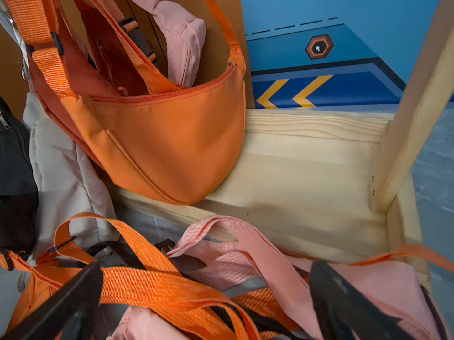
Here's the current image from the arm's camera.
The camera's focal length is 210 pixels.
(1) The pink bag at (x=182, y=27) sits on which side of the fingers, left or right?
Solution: left
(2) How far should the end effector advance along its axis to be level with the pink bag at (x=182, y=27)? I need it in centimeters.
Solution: approximately 33.1 cm
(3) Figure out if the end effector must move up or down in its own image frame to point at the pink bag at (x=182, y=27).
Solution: up
